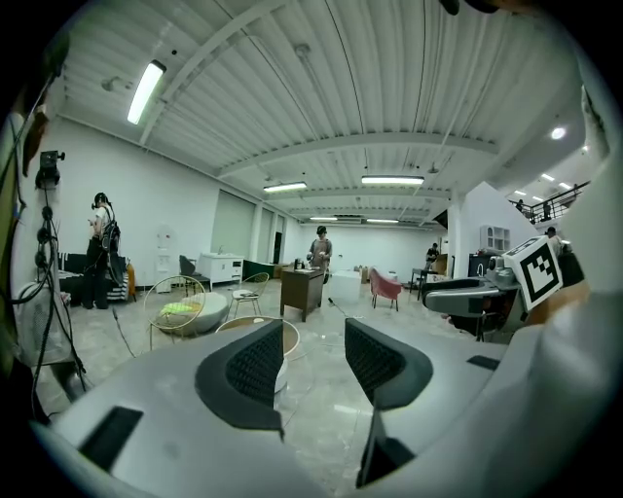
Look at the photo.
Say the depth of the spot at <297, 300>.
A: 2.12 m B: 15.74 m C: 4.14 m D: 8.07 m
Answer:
A
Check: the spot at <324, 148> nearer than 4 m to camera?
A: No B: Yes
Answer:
B
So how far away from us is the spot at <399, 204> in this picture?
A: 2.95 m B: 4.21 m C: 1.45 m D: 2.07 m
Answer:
B
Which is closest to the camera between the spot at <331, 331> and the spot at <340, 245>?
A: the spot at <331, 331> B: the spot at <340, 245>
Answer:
A
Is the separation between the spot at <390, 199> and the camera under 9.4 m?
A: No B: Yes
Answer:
B
